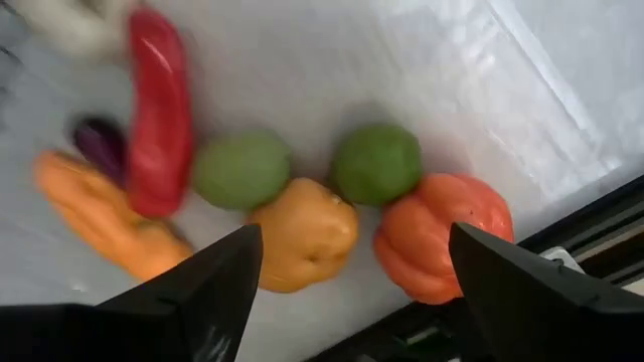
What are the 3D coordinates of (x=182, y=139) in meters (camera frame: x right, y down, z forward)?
(-0.084, -0.026, 0.188)

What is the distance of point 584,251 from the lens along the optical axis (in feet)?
0.832

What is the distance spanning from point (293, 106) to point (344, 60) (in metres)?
0.042

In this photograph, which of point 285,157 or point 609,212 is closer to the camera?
point 285,157

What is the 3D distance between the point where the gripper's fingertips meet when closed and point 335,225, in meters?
0.082

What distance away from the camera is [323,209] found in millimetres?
186

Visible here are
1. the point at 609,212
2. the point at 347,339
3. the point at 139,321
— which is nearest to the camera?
the point at 139,321

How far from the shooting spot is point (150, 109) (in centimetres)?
17.0

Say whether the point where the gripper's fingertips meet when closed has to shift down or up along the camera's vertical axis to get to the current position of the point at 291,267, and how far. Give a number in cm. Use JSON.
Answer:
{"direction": "down", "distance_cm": 3.3}

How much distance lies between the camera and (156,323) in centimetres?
5.1

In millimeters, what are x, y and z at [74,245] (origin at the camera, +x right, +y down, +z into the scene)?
(-209, 51, 267)

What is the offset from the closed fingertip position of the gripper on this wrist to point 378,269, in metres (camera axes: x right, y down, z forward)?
(0.033, 0.055, 0.172)

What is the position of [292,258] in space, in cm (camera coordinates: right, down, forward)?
(-2.2, 4.5, 19.8)

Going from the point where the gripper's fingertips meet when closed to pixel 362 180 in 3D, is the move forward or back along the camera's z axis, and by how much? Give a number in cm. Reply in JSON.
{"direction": "forward", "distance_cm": 8.6}

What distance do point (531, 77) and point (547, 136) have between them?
44 millimetres

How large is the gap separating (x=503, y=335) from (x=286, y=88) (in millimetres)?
167

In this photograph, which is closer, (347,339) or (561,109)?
(561,109)

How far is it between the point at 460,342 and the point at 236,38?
0.244 m

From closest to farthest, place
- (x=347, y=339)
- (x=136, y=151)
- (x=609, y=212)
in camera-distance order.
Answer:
(x=136, y=151)
(x=609, y=212)
(x=347, y=339)

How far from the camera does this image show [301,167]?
22.8 cm

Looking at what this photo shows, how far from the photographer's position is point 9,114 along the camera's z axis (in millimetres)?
205

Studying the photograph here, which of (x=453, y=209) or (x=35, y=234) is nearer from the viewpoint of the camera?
(x=453, y=209)

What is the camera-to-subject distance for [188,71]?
193 millimetres

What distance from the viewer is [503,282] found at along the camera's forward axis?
7.8cm

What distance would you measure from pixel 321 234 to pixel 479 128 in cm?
12.3

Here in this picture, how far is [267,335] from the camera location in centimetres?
33.3

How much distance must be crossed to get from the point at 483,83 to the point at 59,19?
0.220m
